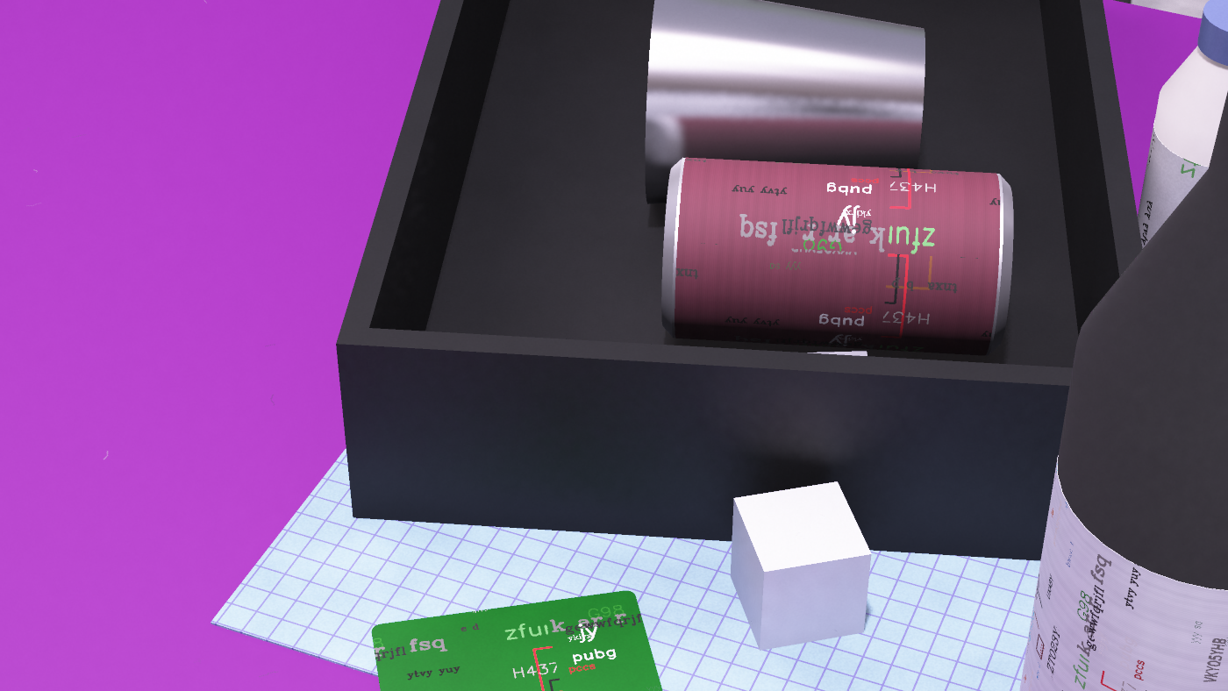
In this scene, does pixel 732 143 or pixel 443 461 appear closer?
pixel 443 461

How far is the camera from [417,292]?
2.657ft

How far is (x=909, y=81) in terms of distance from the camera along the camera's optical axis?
0.845 meters

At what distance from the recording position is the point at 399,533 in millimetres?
752

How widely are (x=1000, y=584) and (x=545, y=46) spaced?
1.220 feet

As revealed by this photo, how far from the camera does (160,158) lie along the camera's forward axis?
932 millimetres

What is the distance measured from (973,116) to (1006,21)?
0.273 feet

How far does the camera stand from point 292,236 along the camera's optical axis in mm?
888

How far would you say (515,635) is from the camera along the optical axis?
71.4 cm

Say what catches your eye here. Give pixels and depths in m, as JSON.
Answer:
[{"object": "cup", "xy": [780, 88], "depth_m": 0.842}, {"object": "block", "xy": [799, 566], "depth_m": 0.690}]

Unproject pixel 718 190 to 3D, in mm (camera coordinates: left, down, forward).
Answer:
(-37, -55, 792)

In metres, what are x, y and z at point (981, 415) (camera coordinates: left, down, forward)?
(-0.116, 0.022, 0.706)

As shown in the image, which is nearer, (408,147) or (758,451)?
(758,451)

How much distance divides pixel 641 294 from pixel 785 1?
0.765 feet

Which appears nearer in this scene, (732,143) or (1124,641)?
(1124,641)

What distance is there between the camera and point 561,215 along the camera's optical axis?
893mm

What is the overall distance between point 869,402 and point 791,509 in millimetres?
42

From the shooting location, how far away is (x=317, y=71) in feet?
3.235
